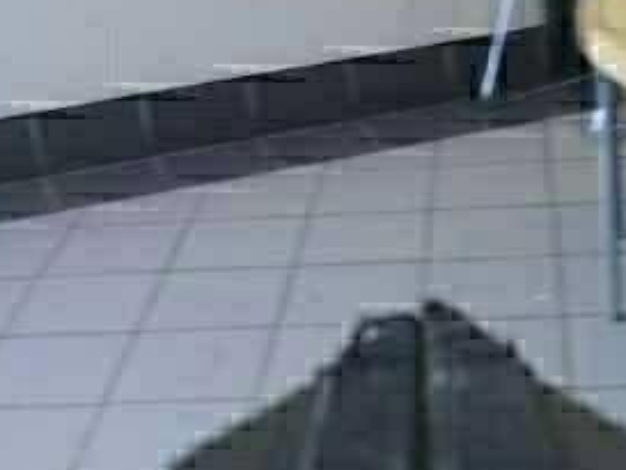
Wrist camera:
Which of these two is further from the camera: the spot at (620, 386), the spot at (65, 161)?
the spot at (65, 161)
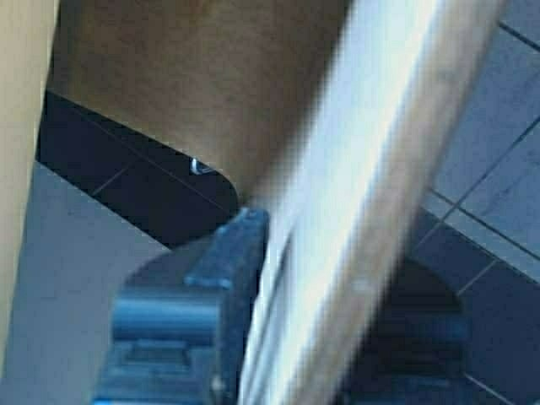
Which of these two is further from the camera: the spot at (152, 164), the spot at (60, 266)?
the spot at (152, 164)
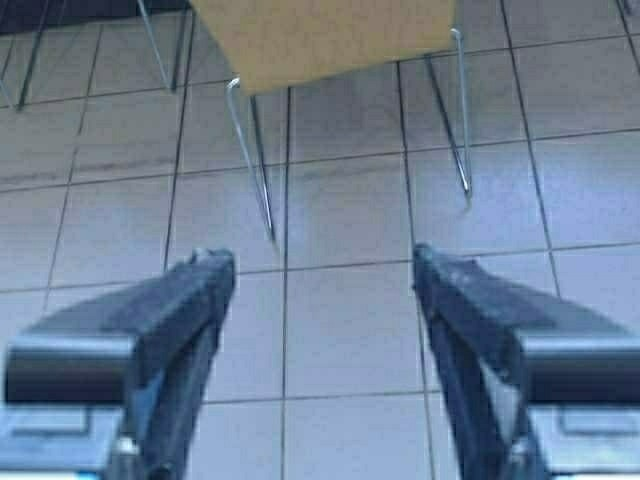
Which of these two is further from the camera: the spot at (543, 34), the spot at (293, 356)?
the spot at (543, 34)
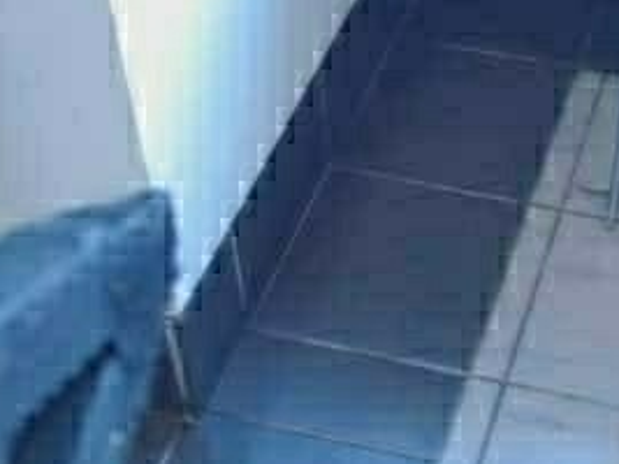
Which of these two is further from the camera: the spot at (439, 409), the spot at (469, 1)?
the spot at (469, 1)
